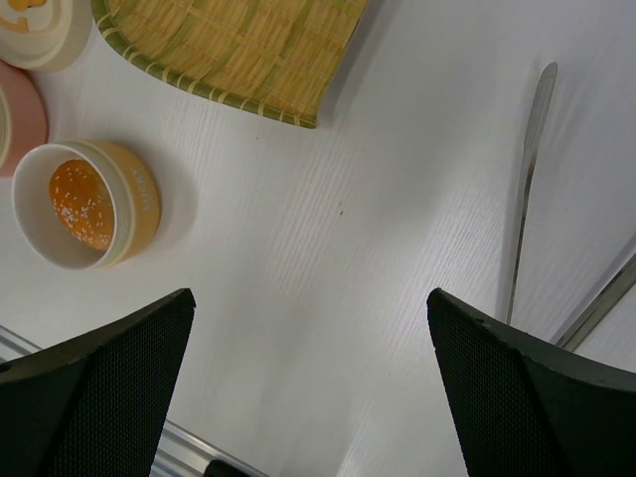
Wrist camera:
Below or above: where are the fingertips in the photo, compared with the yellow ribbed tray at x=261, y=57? Below
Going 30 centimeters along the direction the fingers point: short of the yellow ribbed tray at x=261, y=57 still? No
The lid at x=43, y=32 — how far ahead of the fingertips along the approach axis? 27.4 centimeters
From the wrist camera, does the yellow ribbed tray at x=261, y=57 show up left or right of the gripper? Left
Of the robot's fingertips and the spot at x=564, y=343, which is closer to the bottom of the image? The spot at x=564, y=343
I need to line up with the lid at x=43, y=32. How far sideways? Left: 23.4 centimeters
